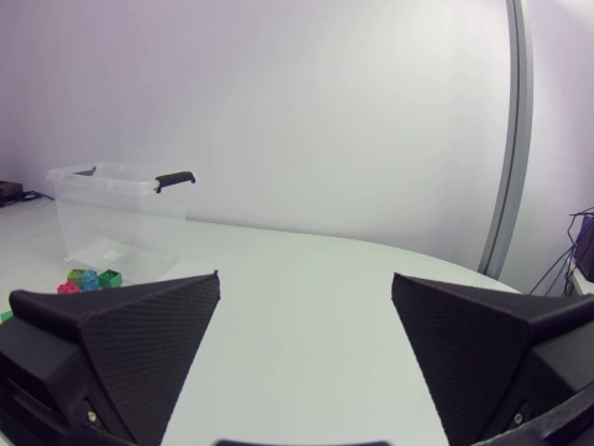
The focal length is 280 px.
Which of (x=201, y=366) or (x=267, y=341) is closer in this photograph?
(x=201, y=366)

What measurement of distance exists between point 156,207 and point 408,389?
1.432 feet

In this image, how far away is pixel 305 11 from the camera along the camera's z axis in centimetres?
63.9

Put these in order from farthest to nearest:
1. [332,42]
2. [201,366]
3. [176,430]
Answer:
1. [332,42]
2. [201,366]
3. [176,430]

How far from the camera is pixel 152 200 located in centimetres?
39.1

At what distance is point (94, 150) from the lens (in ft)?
2.451

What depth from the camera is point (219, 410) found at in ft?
0.743

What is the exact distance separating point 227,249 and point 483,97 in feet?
2.939

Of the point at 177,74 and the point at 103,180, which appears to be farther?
the point at 177,74

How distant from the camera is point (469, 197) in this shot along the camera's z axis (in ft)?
2.613

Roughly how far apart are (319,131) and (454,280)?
521 millimetres

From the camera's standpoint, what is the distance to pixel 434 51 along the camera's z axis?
66.7 centimetres

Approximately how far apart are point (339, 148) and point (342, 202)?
0.156 meters

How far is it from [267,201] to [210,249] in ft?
0.816

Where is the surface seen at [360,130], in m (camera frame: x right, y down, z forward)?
(0.177, -0.257, 0.744)

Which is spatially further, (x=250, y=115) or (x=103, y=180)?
(x=250, y=115)

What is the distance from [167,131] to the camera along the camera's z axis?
739 millimetres

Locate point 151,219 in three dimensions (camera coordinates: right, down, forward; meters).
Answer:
(-0.229, -0.003, 0.402)

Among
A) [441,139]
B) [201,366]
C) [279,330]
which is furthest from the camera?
[441,139]

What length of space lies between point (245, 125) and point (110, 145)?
0.465 m

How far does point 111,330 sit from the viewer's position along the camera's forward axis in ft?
0.154

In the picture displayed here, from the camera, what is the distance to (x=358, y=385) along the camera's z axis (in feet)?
0.915

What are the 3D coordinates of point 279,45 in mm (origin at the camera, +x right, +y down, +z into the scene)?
(-55, -493, 672)
